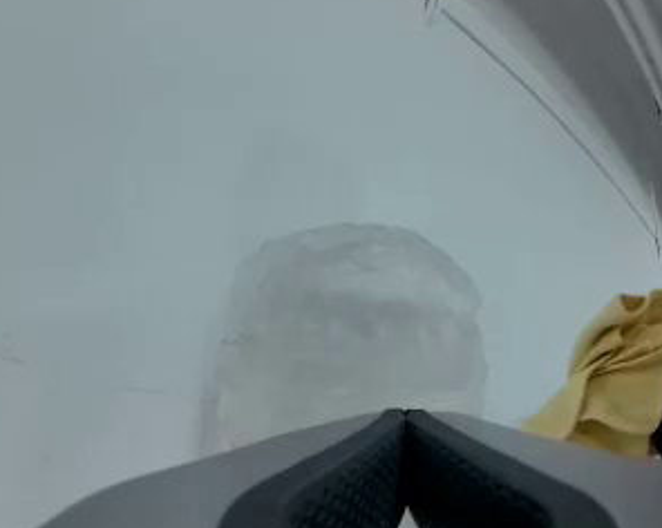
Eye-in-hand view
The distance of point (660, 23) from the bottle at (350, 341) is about 1992mm.
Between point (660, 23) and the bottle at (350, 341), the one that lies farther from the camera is point (660, 23).
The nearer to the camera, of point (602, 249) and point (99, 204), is point (99, 204).
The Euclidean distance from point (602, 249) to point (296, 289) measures 1380mm.
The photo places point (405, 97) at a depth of 613mm.
